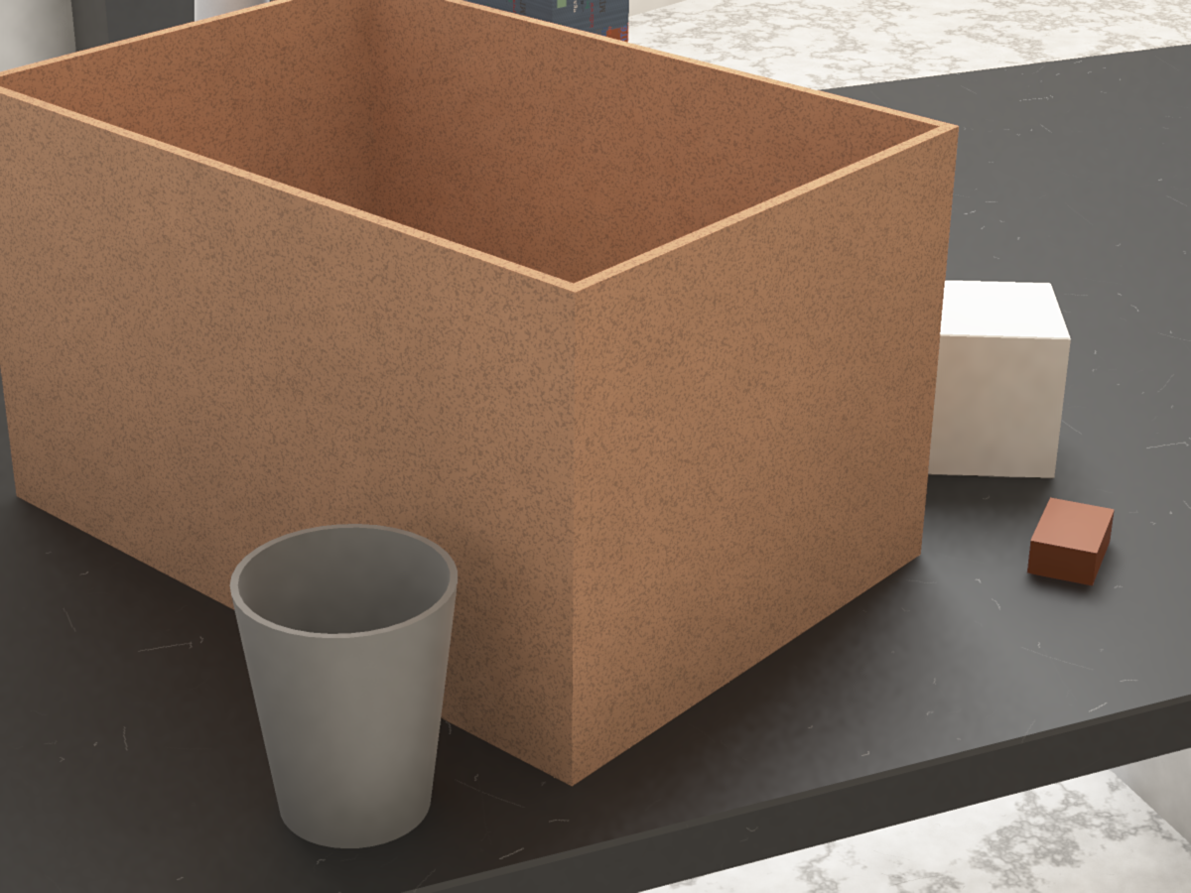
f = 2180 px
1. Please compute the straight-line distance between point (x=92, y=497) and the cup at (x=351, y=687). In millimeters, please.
~307 millimeters
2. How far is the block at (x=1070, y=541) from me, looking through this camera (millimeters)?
~1050 millimeters
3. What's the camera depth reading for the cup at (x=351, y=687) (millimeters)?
~813 millimeters
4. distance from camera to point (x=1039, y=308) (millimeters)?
~1145 millimeters
